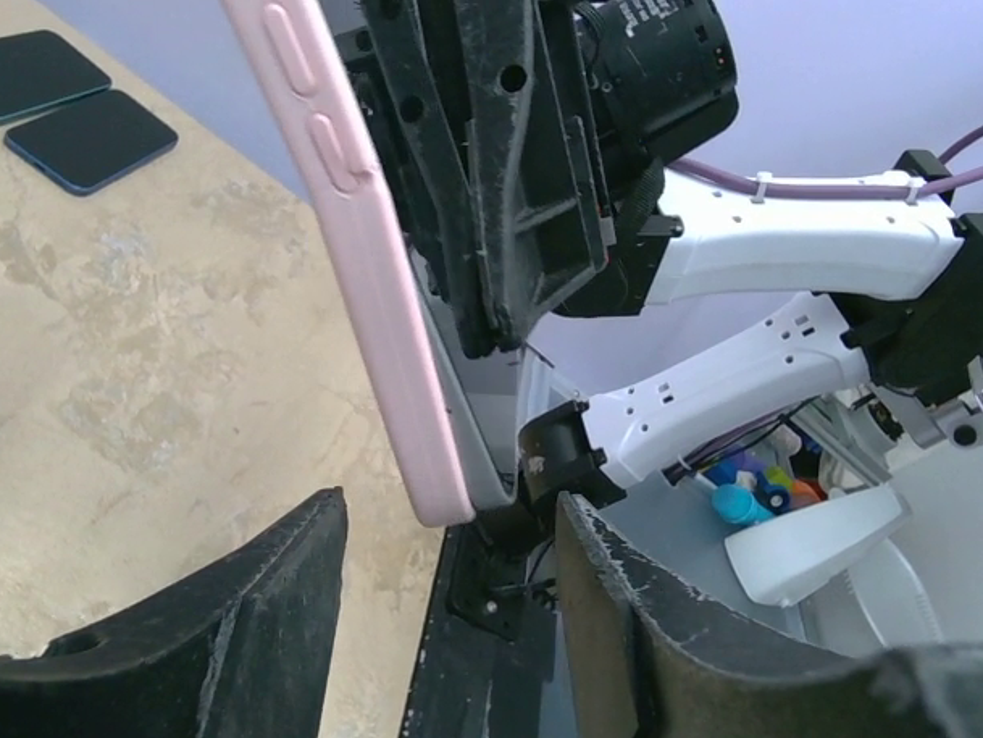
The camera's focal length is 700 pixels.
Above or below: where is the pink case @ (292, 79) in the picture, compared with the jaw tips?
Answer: above
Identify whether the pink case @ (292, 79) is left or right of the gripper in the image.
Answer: left
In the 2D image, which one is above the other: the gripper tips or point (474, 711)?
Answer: the gripper tips
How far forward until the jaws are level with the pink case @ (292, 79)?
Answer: approx. 14 mm
